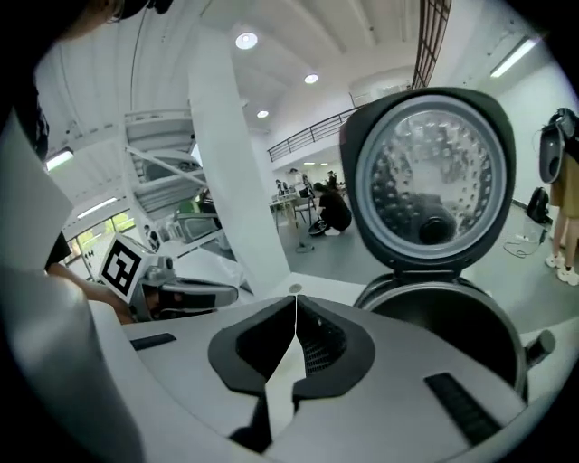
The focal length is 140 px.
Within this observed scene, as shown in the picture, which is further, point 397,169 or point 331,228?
point 331,228

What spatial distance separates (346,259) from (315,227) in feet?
3.533

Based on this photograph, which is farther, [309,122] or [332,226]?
[309,122]

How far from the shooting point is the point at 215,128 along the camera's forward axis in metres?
0.572

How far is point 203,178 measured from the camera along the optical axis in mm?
759

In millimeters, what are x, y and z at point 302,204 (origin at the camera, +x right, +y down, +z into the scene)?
(139, -531, 2799)

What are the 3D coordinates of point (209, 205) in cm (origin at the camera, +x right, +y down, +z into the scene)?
(-58.5, -16.6, 82.3)

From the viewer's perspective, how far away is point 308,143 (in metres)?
5.497

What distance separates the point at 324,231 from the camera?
2.308 m

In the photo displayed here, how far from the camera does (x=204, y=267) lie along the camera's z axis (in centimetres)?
141.9

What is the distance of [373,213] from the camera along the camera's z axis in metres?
0.195

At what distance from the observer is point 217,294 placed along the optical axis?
6.03 inches

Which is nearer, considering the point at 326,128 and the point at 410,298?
the point at 410,298

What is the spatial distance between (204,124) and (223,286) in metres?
0.867

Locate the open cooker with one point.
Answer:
[452, 317]

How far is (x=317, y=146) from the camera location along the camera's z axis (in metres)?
5.376

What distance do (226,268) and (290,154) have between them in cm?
636.0

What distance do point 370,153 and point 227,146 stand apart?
76.0 cm
